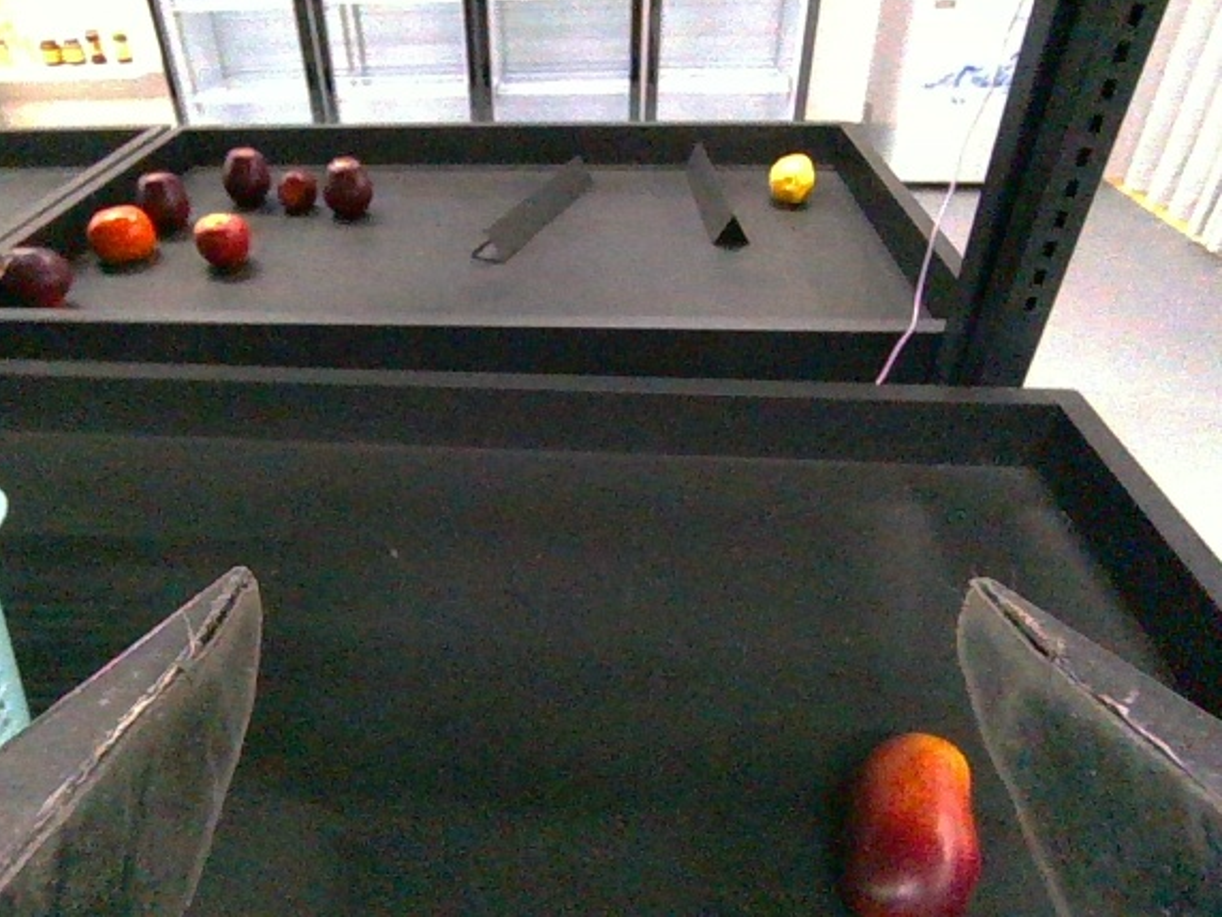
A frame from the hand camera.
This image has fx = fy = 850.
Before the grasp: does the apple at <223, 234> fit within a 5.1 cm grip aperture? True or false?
False
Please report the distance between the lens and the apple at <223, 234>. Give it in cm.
109.3
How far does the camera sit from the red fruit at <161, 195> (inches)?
47.7
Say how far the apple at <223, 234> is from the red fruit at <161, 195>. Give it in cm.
19.5
